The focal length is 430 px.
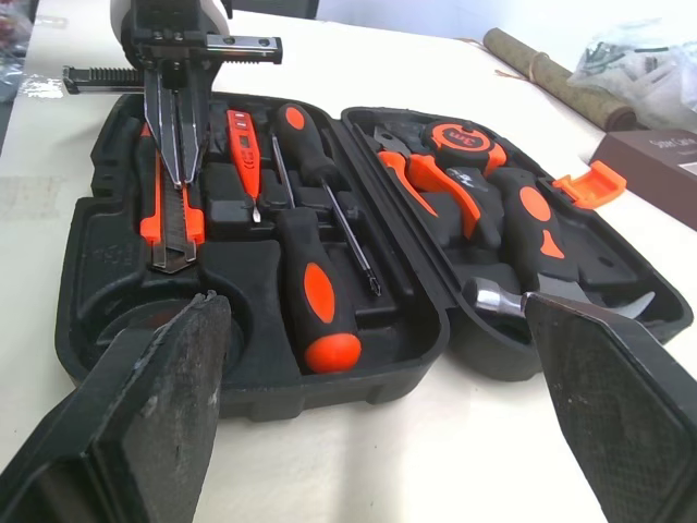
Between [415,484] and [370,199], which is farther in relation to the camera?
[370,199]

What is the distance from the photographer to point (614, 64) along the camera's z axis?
565 mm

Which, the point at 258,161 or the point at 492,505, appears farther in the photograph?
the point at 258,161

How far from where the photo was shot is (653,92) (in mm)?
537

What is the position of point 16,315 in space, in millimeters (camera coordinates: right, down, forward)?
(-140, 22, 176)

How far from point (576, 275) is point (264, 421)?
18.1 centimetres

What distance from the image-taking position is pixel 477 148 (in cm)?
33.1

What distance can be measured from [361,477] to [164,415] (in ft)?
0.361

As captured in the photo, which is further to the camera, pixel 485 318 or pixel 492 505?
pixel 485 318

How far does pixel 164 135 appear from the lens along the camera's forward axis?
23.0cm

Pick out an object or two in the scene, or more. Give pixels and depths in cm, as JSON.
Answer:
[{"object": "hammer", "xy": [522, 218], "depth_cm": 25.9}, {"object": "tape measure", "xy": [462, 140], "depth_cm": 34.0}, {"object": "orange latch", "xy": [592, 183], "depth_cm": 30.9}]

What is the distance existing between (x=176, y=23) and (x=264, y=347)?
0.630 ft

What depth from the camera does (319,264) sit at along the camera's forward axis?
0.196 metres

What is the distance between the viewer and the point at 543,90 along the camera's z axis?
0.668m

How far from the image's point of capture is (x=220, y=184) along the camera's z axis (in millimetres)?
235

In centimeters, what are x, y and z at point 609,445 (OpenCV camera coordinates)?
(4.2, 3.0, 7.0)

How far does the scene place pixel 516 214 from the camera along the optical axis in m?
0.263
